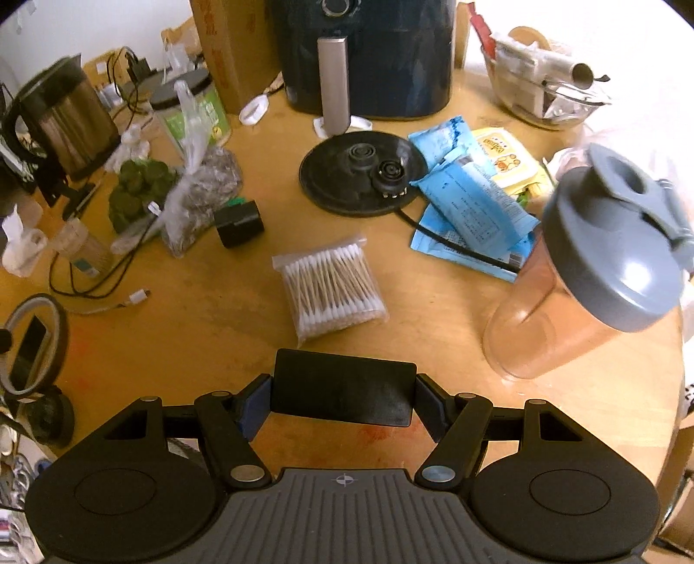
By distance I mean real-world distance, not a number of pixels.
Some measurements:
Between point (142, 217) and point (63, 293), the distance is 183 millimeters.
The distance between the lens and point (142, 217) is 351 millimeters.
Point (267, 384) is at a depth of 129 millimeters.
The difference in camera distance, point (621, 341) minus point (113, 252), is -94 millimeters.
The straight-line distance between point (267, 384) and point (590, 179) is 163 millimeters.
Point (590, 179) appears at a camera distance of 101 millimeters.
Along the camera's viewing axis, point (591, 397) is 233 millimeters out.
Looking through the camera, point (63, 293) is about 347 millimeters away.
